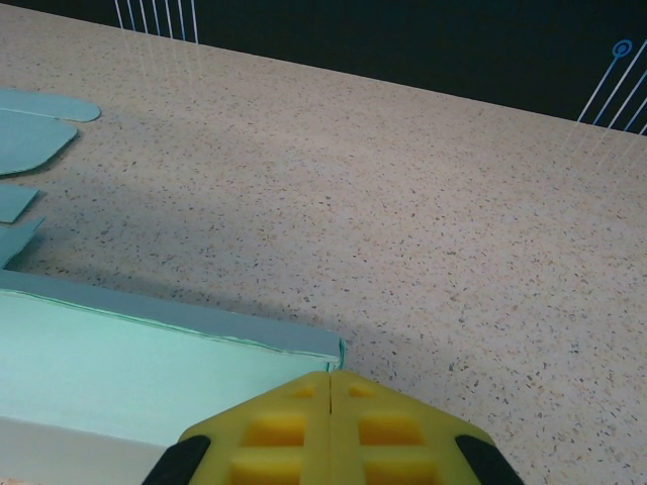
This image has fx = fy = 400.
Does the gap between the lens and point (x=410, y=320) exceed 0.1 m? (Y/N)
Y
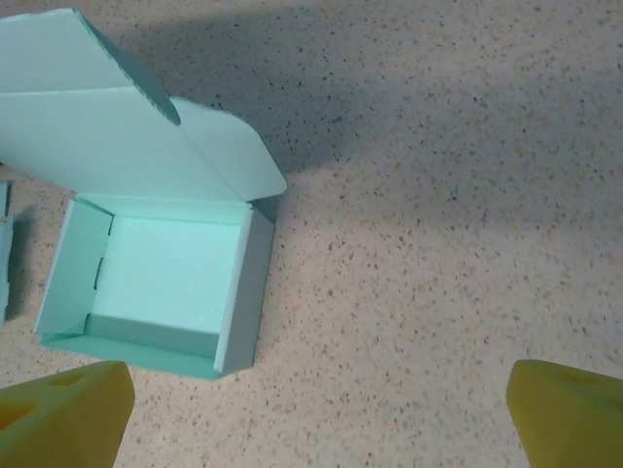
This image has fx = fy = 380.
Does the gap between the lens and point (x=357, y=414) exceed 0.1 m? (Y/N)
Y
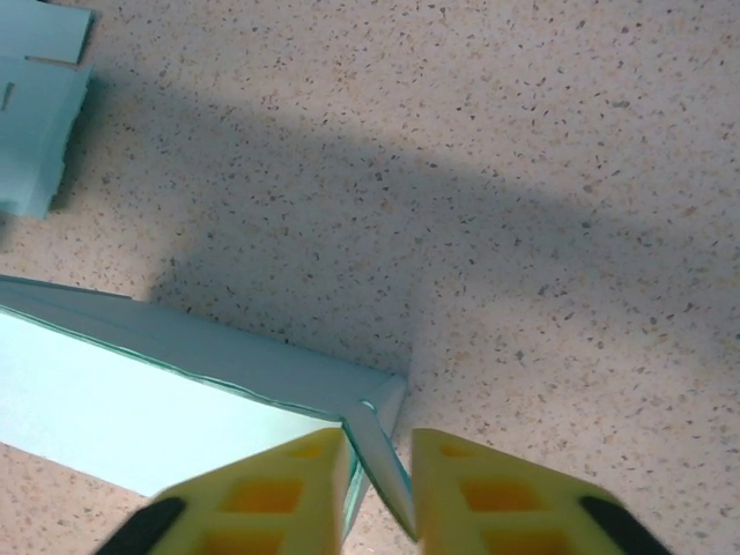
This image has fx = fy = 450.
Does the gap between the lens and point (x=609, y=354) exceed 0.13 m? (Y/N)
Y
